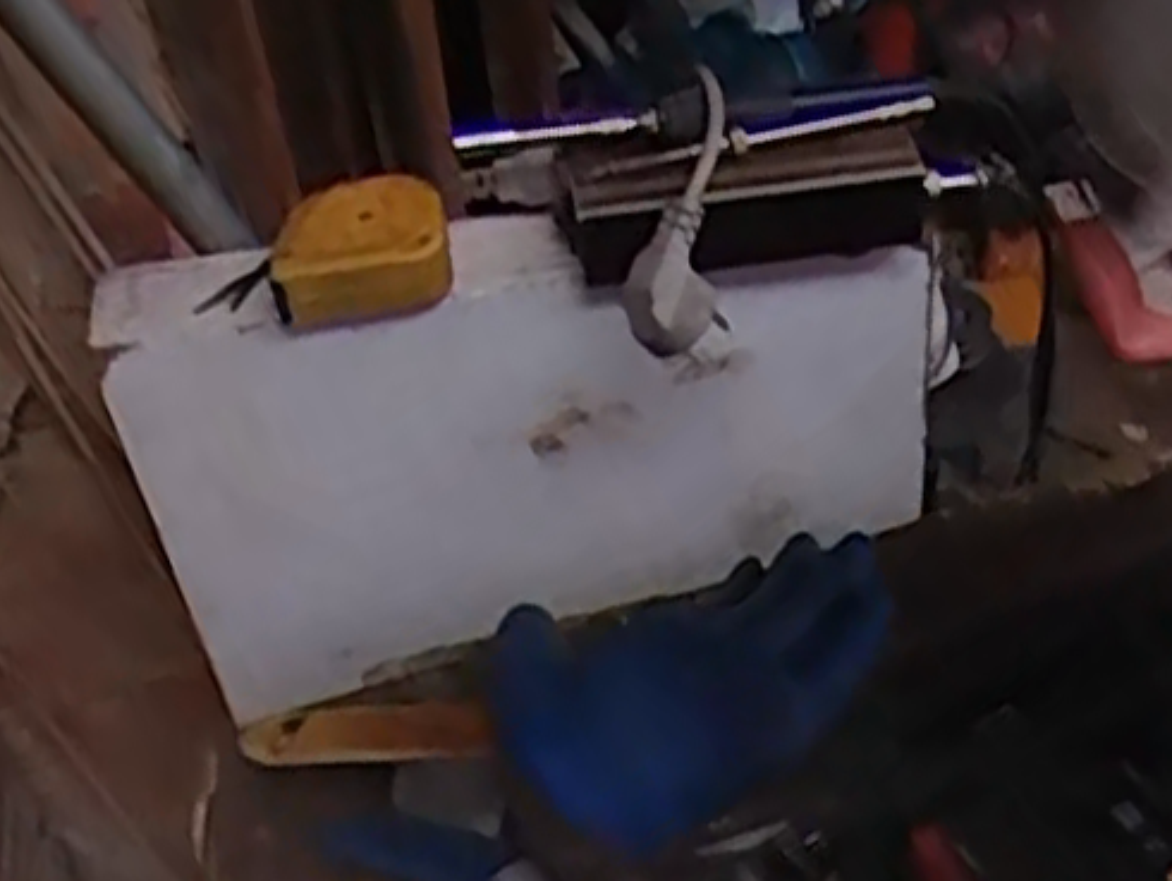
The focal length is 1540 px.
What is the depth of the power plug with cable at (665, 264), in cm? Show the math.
Edges: (698, 66), (707, 363)
True span ≈ 12.0 cm
Span in pixels = √((707 − 698)² + (363 − 66)²) = 297 px
Distance = focal length × true span ÷ span in pixels = 1540 × 12.0 ÷ 297 = 62.2 cm
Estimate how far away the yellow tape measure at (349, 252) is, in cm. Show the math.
Edges: (268, 270), (449, 237)
True span ≈ 7.7 cm
Span in pixels = √((449 − 268)² + (270 − 237)²) = 184 px
Distance = focal length × true span ÷ span in pixels = 1540 × 7.7 ÷ 184 = 64.4 cm
